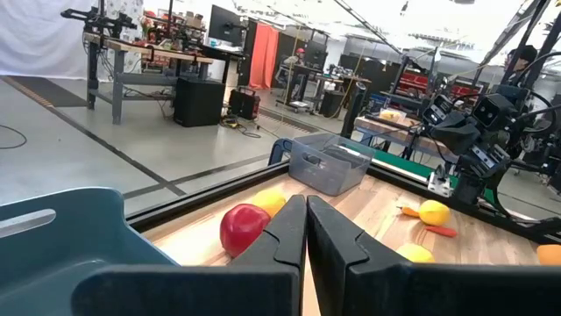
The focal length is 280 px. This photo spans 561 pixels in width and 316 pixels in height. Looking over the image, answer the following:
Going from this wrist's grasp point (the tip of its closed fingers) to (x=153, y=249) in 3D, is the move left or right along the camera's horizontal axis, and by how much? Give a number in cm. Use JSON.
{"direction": "left", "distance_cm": 12.8}

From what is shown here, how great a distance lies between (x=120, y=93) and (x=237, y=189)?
3.39 meters

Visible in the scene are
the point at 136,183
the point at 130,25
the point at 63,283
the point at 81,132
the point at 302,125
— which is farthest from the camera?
the point at 302,125

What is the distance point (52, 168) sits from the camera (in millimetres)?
2048

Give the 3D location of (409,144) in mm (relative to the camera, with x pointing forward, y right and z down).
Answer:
(1668, 751, -94)

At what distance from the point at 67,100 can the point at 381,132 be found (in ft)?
12.48

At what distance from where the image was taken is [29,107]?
9.899 feet

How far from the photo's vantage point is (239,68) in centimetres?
477.4

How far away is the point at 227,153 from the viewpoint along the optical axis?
315.9cm

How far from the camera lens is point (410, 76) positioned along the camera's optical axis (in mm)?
3133

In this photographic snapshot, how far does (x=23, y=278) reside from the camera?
244 millimetres

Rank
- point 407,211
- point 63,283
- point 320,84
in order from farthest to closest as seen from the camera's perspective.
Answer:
point 320,84, point 407,211, point 63,283

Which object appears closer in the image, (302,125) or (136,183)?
(136,183)

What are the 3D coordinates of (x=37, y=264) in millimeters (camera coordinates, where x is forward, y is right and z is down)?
(251, -219, 93)

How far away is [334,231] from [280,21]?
563.5cm

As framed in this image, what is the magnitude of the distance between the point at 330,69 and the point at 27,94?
455.9cm

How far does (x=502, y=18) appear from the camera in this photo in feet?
12.45

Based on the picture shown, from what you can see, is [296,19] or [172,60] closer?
[172,60]

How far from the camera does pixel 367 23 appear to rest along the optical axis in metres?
4.63

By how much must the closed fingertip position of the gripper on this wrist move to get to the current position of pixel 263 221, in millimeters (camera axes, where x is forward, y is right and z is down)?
(231, -33, 54)

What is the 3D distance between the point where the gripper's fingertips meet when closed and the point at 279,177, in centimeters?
49.9

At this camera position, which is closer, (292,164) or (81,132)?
(292,164)

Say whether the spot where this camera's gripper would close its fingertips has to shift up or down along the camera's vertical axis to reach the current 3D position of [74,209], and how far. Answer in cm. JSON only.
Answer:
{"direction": "down", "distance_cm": 2.7}

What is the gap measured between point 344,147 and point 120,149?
8.095 feet

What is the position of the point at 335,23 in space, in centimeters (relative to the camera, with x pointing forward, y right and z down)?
(492.9, 92.4, -238.8)

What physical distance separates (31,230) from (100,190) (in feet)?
0.20

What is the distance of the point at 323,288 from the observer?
0.08 metres
